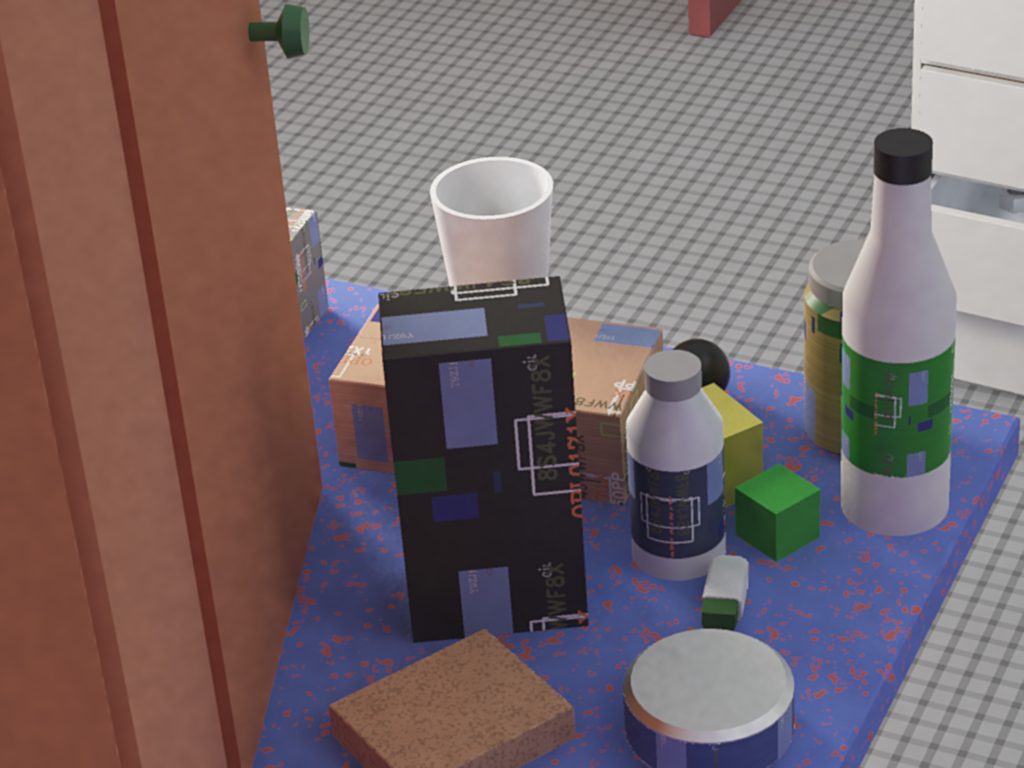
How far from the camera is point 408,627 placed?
1.38 m

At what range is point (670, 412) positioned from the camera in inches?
53.06

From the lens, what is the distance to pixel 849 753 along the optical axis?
128.4 centimetres

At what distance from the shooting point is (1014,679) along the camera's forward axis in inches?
105.01

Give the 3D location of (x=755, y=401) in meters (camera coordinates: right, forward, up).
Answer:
(0.145, 1.534, -0.010)

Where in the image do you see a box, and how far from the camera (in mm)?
(455, 712), 1287 mm

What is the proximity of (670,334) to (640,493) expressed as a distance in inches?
74.01

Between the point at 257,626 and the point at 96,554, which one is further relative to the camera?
the point at 257,626

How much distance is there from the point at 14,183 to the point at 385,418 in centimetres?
70.8

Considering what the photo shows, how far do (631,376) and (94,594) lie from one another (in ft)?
2.06

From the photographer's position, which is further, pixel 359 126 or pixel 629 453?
pixel 359 126

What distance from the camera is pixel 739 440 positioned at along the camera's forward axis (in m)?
1.43

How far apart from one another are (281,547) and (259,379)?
10.5cm

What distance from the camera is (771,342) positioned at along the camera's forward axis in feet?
10.56

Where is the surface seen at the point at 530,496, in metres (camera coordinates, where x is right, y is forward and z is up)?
(0.009, 1.319, -0.058)

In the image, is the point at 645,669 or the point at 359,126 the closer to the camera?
the point at 645,669

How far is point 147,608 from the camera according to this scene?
0.98 m

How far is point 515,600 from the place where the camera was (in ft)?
4.45
